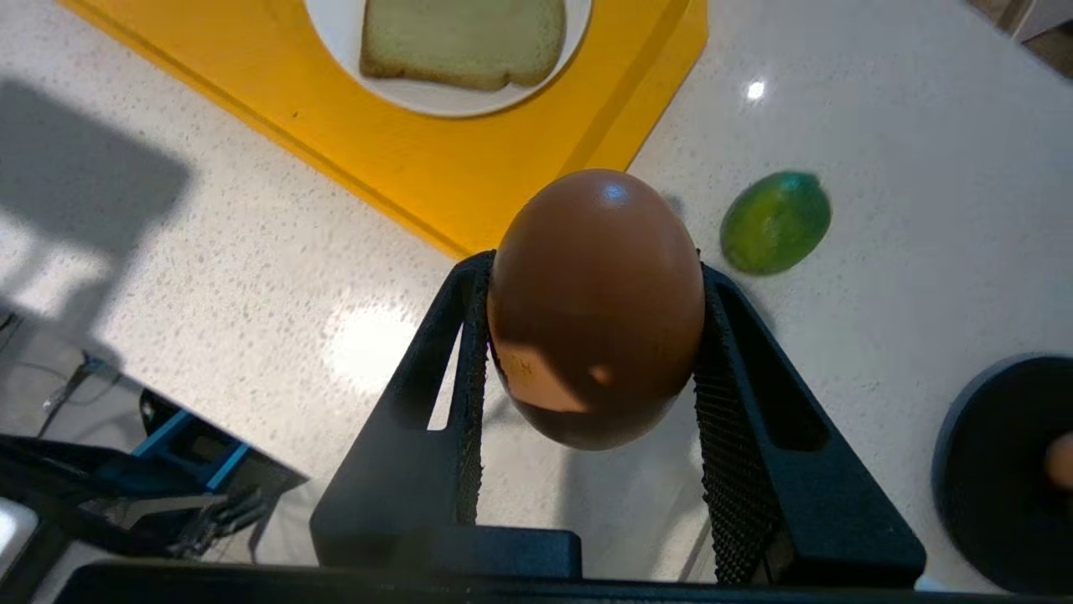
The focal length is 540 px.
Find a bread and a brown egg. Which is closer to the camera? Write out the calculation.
Bread: pixel (482, 44), depth ≈ 37.1 cm
Brown egg: pixel (598, 283), depth ≈ 9.3 cm
Comparison: 9.3 < 37.1
Answer: brown egg
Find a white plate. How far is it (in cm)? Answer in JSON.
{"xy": [426, 97], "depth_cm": 38.6}
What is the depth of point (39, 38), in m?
0.358
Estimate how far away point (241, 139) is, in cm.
38.6
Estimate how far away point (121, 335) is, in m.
0.379
